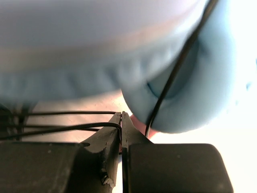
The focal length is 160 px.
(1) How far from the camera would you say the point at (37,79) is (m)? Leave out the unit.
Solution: 0.096
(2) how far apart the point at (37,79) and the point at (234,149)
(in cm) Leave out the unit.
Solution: 24.1
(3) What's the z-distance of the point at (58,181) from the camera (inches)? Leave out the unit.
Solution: 1.2
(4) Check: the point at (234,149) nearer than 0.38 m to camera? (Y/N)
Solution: Y
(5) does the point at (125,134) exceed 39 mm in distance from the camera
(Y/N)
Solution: Y
